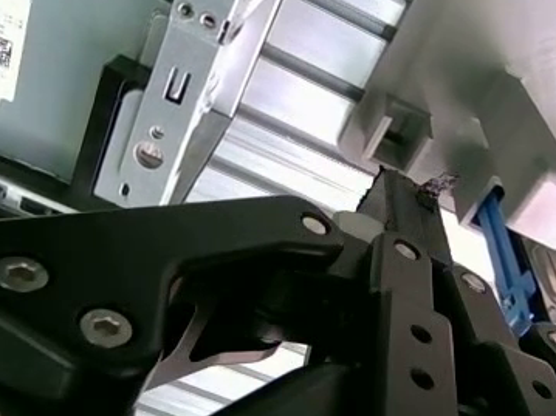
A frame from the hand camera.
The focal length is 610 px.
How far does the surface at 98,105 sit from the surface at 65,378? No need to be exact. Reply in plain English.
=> Best guess: 15 centimetres.
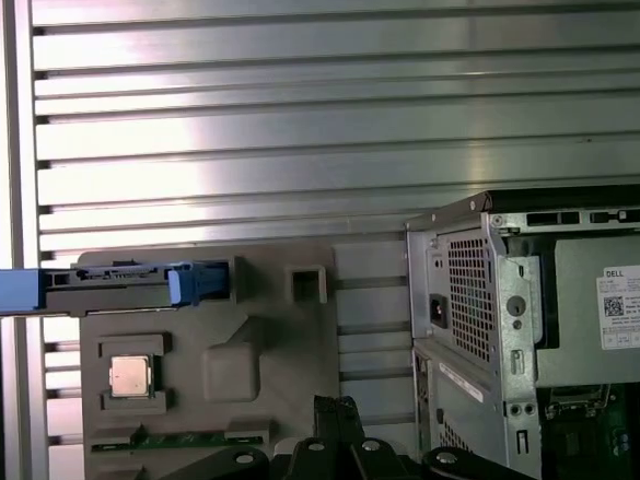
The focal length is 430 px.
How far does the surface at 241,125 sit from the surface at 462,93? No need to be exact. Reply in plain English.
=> Best guess: 20 centimetres.
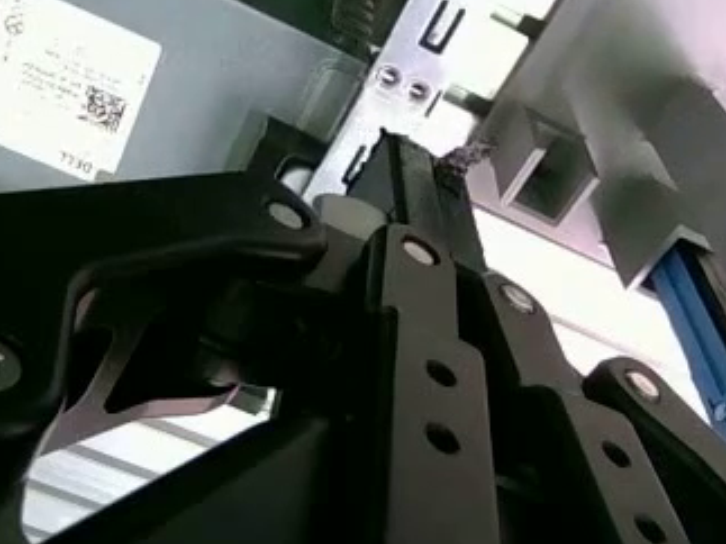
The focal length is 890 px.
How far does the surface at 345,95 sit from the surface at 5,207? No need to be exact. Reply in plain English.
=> Best guess: 13 centimetres.
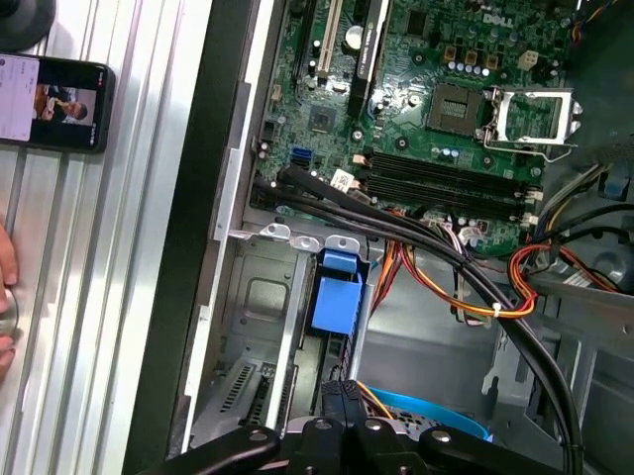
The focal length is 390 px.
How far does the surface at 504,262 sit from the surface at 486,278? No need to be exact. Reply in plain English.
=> Best guess: 9 centimetres.
